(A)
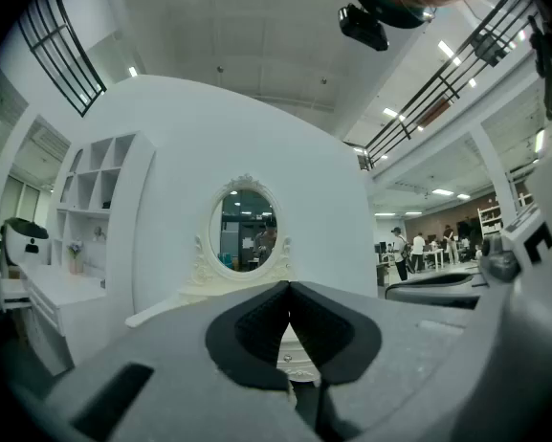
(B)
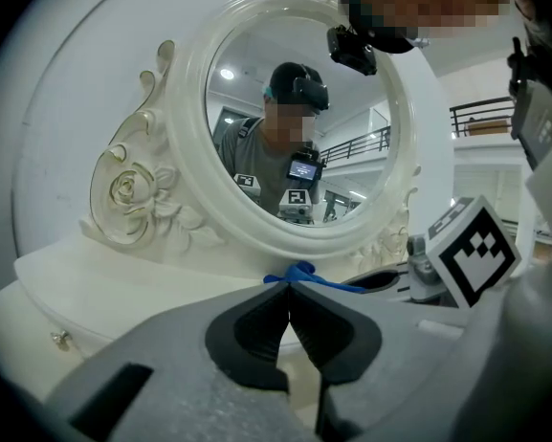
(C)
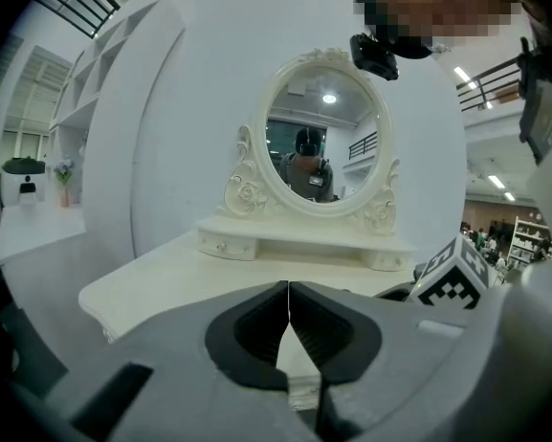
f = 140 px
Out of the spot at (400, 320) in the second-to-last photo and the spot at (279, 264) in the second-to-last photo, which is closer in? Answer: That's the spot at (400, 320) in the second-to-last photo.
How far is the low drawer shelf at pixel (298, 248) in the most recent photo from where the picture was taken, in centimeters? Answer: 51.8 cm.
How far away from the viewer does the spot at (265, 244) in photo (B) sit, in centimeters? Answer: Somewhere near 22.7 cm.
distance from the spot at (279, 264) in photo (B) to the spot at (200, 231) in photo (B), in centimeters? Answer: I get 13.6 cm.
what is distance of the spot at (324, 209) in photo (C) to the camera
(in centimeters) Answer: That's 48.0 cm.
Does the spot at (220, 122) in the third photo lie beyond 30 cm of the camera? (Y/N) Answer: Y
